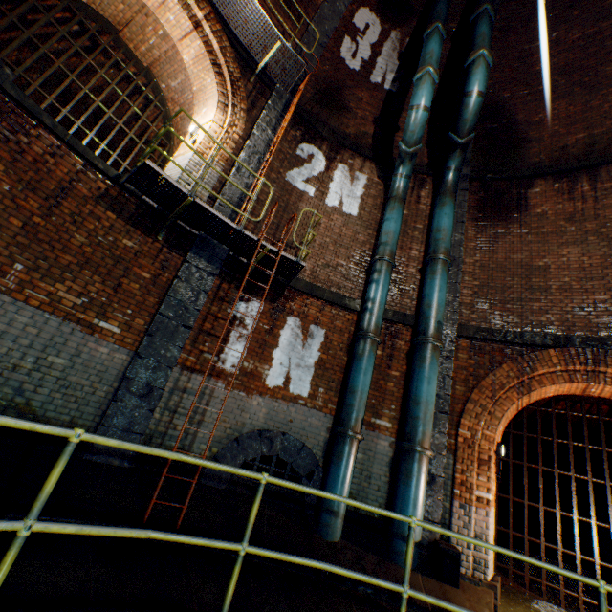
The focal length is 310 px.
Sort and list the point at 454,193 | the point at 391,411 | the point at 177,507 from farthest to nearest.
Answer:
the point at 454,193, the point at 391,411, the point at 177,507

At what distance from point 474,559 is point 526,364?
3.67m

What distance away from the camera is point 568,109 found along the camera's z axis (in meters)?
8.64

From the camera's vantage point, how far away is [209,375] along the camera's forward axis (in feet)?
19.4

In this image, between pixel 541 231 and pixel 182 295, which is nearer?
pixel 182 295

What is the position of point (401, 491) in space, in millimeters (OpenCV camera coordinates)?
(1670, 3265, 5371)

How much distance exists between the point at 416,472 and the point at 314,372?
2.64 meters

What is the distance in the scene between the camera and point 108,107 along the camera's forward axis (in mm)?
10203

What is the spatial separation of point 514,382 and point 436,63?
7647 millimetres

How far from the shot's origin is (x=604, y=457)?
7.05 m

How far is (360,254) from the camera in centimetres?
799

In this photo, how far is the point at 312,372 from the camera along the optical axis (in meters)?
6.64

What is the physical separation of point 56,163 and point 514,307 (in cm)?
918

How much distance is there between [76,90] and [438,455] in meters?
14.5

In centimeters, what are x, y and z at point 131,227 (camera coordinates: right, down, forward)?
(-316, -143, 554)

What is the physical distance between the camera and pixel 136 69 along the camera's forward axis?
8.58 m

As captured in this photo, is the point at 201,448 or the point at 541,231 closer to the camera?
the point at 201,448

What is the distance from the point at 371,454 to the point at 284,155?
750 cm

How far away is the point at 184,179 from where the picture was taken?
6387mm

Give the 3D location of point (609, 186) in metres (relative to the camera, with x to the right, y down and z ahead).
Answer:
(7.25, -2.84, 7.30)

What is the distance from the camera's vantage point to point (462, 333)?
691 cm

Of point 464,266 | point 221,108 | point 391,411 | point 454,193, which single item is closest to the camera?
point 391,411

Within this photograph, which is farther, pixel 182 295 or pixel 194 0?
pixel 194 0
